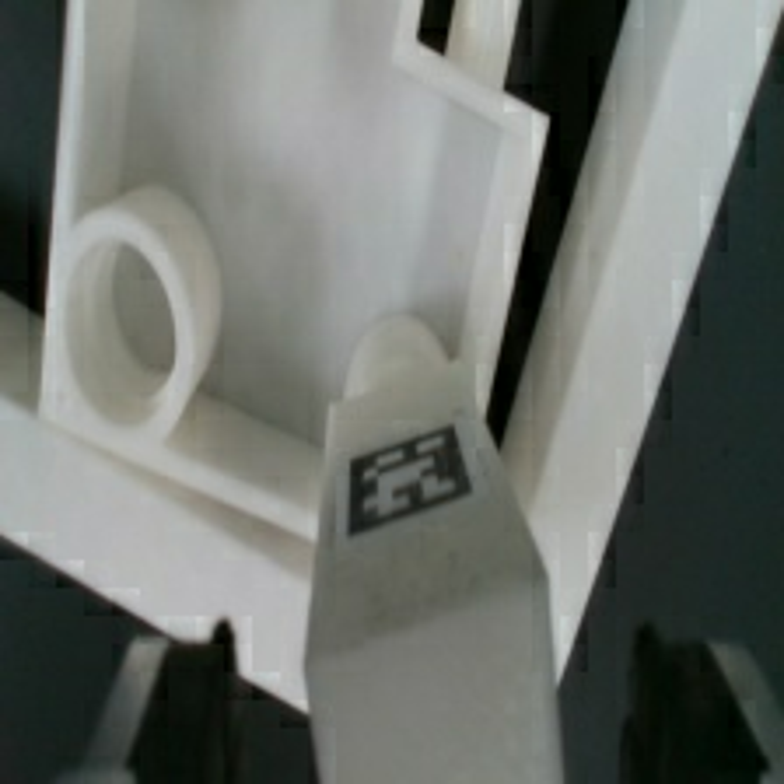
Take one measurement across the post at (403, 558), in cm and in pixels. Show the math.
Physical span ≈ 3.1 cm
Opposite edges: (318, 565), (534, 548)
Span in the image = √((534 - 318)² + (565 - 548)²) = 217 px
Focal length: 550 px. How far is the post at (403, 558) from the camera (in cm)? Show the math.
Distance from the camera = focal length × physical span / span in the image = 550 × 3.1 / 217 = 7.9 cm
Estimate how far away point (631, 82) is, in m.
0.136
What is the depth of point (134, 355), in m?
0.149
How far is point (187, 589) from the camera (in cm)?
14.1
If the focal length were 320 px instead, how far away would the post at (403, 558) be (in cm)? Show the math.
Distance from the camera = focal length × physical span / span in the image = 320 × 3.1 / 217 = 4.6 cm
